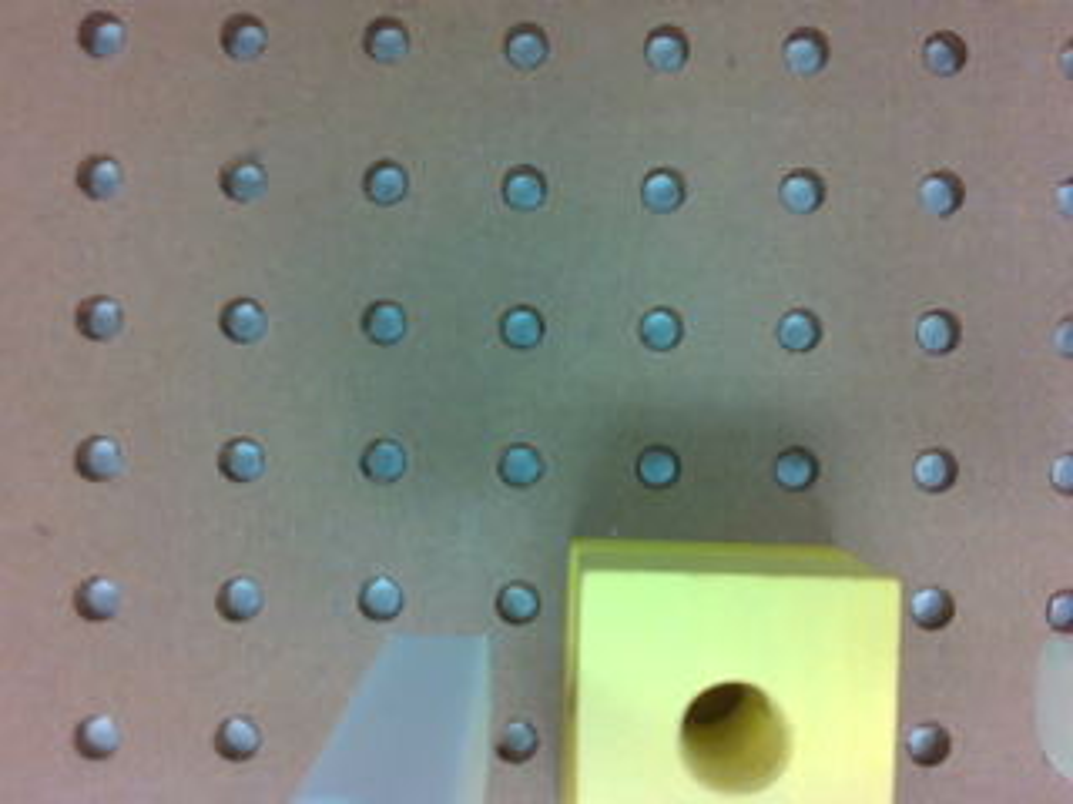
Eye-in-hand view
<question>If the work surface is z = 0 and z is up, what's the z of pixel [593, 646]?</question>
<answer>1.2 inches.</answer>
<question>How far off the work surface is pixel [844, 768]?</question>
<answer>1.2 inches.</answer>
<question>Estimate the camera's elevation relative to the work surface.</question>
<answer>7.4 inches.</answer>
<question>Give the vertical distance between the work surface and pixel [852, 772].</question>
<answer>1.2 inches.</answer>
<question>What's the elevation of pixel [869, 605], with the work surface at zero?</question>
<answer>1.2 inches.</answer>
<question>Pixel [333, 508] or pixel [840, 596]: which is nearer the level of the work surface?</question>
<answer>Pixel [333, 508].</answer>
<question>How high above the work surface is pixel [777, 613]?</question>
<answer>1.2 inches.</answer>
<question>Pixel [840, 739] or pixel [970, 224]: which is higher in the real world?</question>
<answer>Pixel [840, 739].</answer>
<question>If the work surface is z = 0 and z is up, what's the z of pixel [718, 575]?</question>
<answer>1.2 inches.</answer>
